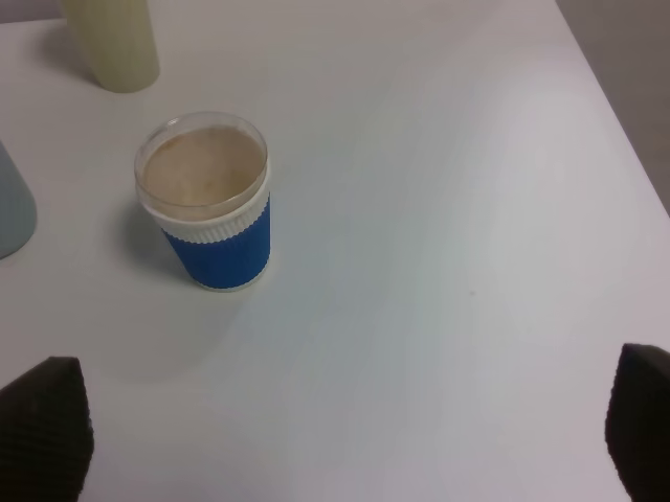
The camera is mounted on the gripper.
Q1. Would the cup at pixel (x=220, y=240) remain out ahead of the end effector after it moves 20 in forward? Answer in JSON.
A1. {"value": false}

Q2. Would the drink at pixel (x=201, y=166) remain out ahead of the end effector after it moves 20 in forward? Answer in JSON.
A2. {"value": false}

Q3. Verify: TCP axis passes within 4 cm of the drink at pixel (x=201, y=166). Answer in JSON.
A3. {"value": false}

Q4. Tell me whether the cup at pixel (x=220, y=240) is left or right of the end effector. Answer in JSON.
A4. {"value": "left"}

